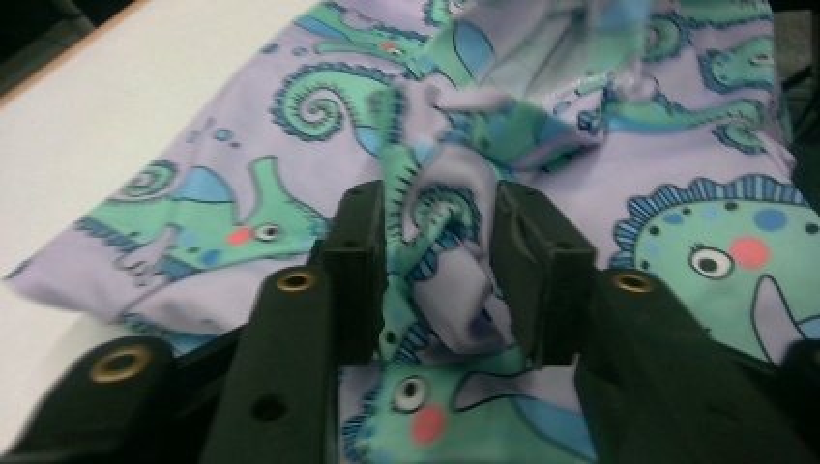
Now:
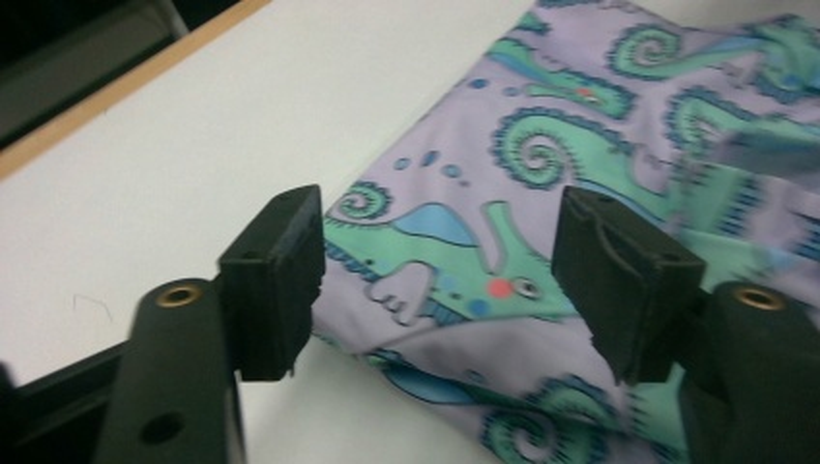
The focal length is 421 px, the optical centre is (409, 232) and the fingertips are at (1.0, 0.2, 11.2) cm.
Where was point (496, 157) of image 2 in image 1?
[274, 115]
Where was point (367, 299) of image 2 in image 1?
[114, 268]
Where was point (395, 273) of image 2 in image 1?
[154, 240]
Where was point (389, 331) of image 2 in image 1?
[128, 295]
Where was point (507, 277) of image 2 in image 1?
[252, 225]
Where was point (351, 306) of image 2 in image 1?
[100, 277]
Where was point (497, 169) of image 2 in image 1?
[274, 126]
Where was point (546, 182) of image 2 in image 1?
[323, 134]
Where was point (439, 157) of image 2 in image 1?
[215, 123]
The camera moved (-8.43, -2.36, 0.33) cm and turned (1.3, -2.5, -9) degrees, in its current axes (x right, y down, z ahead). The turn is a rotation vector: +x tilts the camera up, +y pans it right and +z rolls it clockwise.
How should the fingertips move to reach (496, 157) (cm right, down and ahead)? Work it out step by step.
Match in image 1: (274, 115)
Lens distortion: small
Corrected for the turn = (274, 115) rotated by (-1.3, 2.5, 9) degrees = (313, 109)
Disparity in x = 313 − 496 = -183 px
Pixels from centre = 313 − 409 = -96 px
Depth = (focal length × move right − pixels from centre × move ahead) ÷ disparity = (421 × (-8.43) − (-96) × 0.33) ÷ (-183) = (-3549.03 − (-31.68)) ÷ (-183) = -3517.35 ÷ (-183) = 19.2 cm
Right of the camera = (x − centre x) × depth ÷ focal length = (496 − 409) × 19.2 ÷ 421 = 4.0 cm
Down from the camera = (y − centre y) × depth ÷ focal length = (157 − 232) × 19.2 ÷ 421 = -3.4 cm
From the fingertips = (right, down, depth) − fingertips = (4.0, -3.4, 19.2) − (1.0, 0.2, 11.2) = (3.0, -3.6, 8.0) cm
If I closed now, would that point be between the fingertips? no
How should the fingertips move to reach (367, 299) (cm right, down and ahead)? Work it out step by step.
Match in image 1: (114, 268)
Lens distortion: small
Corrected for the turn = (114, 268) rotated by (-1.3, 2.5, 9) degrees = (138, 232)
Disparity in x = 138 − 367 = -229 px
Pixels from centre = 138 − 409 = -271 px
Depth = (focal length × move right − pixels from centre × move ahead) ÷ disparity = (421 × (-8.43) − (-271) × 0.33) ÷ (-229) = (-3549.03 − (-89.43)) ÷ (-229) = -3459.6 ÷ (-229) = 15.1 cm
Right of the camera = (x − centre x) × depth ÷ focal length = (367 − 409) × 15.1 ÷ 421 = -1.5 cm
Down from the camera = (y − centre y) × depth ÷ focal length = (299 − 232) × 15.1 ÷ 421 = 2.4 cm
From the fingertips = (right, down, depth) − fingertips = (-1.5, 2.4, 15.1) − (1.0, 0.2, 11.2) = (-2.5, 2.2, 3.9) cm
If I closed now, would that point be between the fingertips? no
